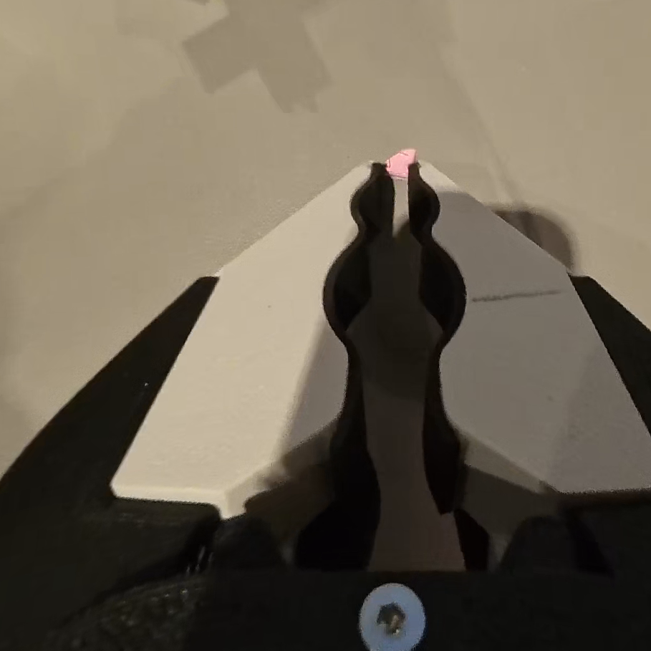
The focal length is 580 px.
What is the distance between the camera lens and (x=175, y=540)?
6.8cm

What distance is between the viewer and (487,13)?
145 mm

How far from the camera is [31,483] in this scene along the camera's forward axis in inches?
2.95

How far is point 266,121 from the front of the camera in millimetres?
155

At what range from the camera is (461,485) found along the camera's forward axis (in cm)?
7.6

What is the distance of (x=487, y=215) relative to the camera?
0.107 m

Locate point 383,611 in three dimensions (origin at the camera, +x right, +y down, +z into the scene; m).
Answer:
(0.006, 0.025, 0.058)

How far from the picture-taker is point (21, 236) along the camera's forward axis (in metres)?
0.166

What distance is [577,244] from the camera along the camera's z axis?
0.464 feet

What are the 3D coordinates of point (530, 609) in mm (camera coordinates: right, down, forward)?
(19, 24, 54)

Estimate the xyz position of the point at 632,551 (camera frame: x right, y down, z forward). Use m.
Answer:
(0.032, 0.022, 0.060)

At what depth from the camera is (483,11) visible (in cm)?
14.5
